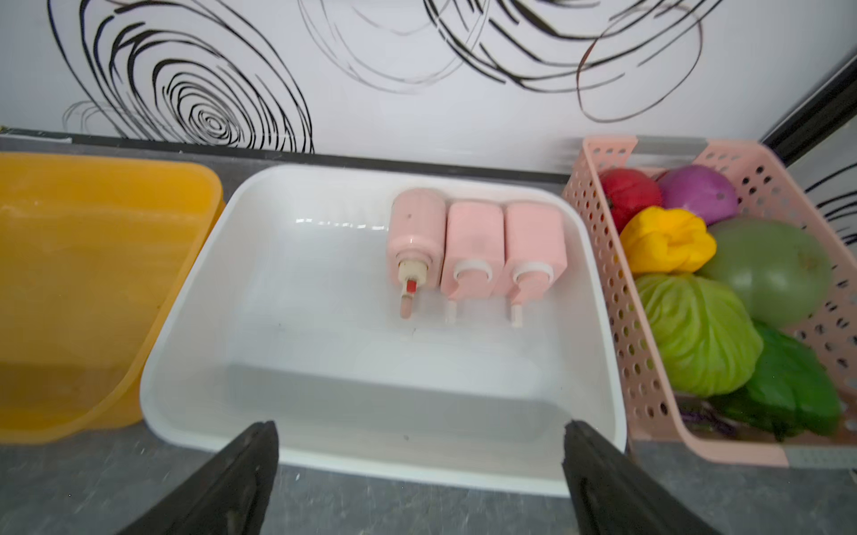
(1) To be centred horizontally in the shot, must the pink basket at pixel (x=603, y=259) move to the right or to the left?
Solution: left
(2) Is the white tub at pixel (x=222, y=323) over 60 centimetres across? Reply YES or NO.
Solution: NO
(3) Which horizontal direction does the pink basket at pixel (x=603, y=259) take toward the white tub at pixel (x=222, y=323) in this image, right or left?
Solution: left
